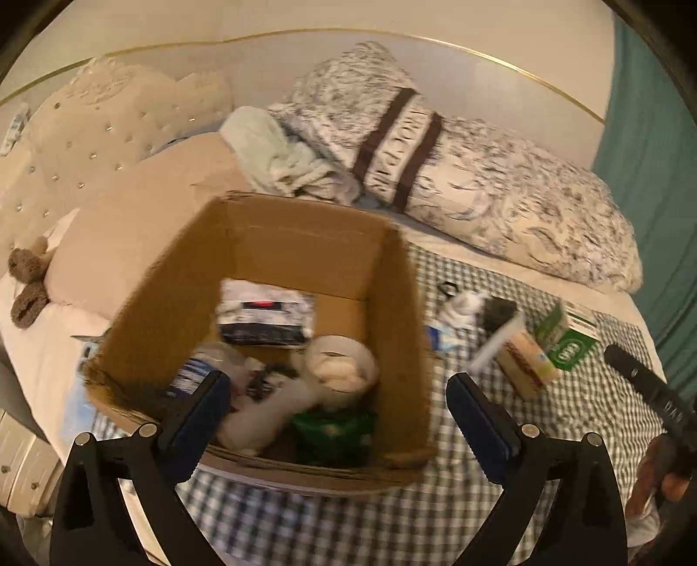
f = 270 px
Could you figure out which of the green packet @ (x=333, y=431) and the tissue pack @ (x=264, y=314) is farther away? The tissue pack
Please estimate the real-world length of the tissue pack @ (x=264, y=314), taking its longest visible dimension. 4.8 inches
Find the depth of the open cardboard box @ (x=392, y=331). 9.7 inches
